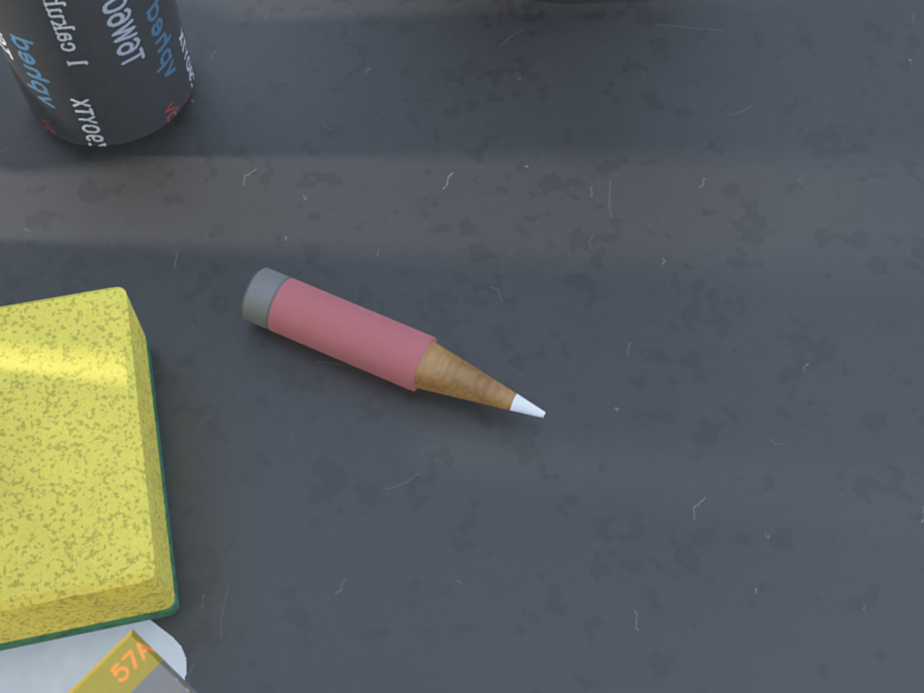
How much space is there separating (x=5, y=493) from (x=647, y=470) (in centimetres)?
18.9

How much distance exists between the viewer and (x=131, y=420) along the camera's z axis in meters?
0.331

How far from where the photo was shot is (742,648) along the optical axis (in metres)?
0.344

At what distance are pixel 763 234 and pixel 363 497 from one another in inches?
6.64

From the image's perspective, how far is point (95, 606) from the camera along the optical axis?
1.049 ft

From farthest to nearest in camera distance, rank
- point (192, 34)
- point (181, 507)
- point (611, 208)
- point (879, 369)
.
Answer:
point (192, 34)
point (611, 208)
point (879, 369)
point (181, 507)

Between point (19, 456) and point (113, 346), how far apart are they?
4.1 cm

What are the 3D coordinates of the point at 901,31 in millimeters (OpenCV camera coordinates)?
(172, -123, 458)

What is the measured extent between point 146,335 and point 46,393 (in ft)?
0.187

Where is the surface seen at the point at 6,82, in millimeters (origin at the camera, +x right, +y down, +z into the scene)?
(-168, -98, 433)

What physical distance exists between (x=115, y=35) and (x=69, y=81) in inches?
0.98

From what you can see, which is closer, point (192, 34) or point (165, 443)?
point (165, 443)

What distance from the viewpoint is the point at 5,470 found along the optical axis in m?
0.323

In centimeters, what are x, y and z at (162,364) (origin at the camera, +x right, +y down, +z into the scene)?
(-9.8, 0.6, 38.1)

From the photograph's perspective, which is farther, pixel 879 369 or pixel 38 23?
pixel 879 369

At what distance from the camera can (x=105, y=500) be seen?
1.048ft

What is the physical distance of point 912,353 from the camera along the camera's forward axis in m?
0.391

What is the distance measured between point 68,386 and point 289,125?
0.140 m

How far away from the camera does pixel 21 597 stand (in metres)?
0.306

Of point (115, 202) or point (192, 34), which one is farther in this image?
point (192, 34)

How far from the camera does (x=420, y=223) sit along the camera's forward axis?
1.344 feet

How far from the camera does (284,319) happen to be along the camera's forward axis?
0.373 m

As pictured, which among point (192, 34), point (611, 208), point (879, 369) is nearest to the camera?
point (879, 369)
